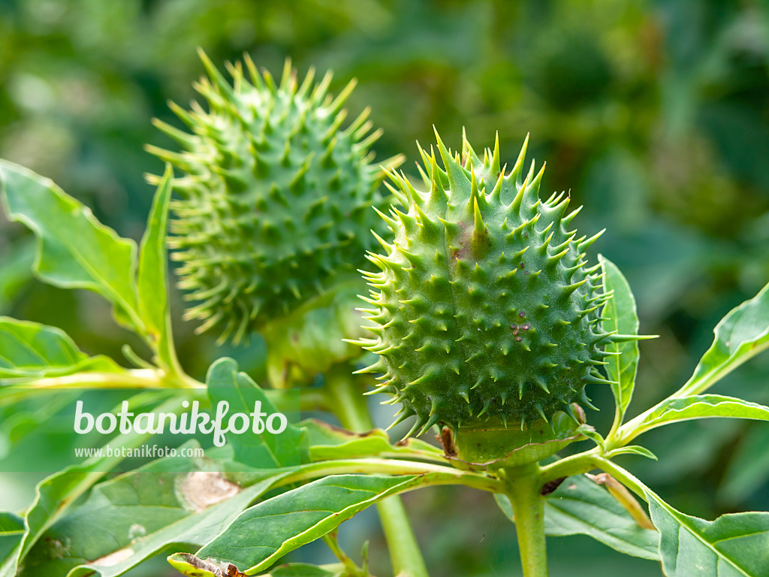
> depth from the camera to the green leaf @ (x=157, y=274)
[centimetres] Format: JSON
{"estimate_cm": 21.9}
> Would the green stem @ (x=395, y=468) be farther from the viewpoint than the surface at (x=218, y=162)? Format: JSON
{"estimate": false}
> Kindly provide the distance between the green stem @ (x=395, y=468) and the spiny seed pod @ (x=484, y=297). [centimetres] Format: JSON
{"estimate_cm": 3.4}
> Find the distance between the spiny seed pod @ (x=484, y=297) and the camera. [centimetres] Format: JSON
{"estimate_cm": 16.9}
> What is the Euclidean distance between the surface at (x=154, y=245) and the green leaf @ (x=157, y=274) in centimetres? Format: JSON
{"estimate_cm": 0.6}
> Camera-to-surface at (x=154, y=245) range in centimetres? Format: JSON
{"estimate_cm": 21.7}
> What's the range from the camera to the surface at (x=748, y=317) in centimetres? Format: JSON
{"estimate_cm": 19.3}
